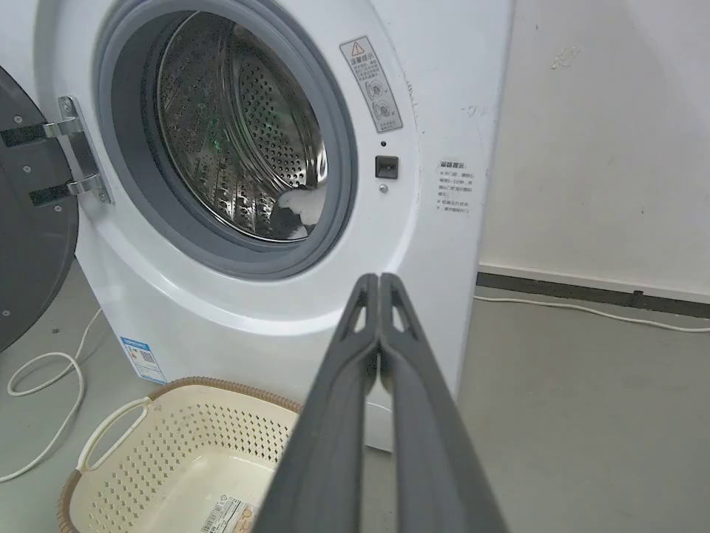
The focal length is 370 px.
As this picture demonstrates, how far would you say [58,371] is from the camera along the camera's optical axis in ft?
2.62

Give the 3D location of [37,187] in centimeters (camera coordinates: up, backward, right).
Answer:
(9.6, -44.1, -38.5)

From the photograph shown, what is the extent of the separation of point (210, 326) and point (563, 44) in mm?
806

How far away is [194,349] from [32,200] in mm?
297

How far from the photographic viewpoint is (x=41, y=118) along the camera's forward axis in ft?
1.43

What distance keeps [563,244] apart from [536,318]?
187mm

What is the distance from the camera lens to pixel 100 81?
413 millimetres

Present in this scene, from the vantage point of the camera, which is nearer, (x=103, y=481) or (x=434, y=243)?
(x=434, y=243)

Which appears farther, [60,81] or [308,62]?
[60,81]

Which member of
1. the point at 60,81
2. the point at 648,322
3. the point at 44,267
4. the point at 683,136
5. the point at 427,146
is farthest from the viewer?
the point at 648,322

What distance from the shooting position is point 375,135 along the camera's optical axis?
1.107ft

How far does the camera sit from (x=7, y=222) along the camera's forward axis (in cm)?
43.4

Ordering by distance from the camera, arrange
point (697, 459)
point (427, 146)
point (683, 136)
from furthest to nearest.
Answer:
point (683, 136) → point (697, 459) → point (427, 146)

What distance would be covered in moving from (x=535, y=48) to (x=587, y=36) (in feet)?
0.30

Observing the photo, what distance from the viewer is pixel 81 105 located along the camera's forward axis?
446mm

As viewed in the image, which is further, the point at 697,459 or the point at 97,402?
the point at 97,402

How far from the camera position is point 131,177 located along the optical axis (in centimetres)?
47.6

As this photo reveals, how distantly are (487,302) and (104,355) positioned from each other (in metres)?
0.91

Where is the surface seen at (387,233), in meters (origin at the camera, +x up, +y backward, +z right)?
(0.035, -0.384, 0.035)

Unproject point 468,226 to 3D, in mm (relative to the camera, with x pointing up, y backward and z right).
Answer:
(37, -330, 105)

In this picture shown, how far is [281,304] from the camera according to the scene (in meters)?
0.50

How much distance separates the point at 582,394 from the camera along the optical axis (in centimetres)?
66.5

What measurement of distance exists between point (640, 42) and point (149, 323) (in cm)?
99.1
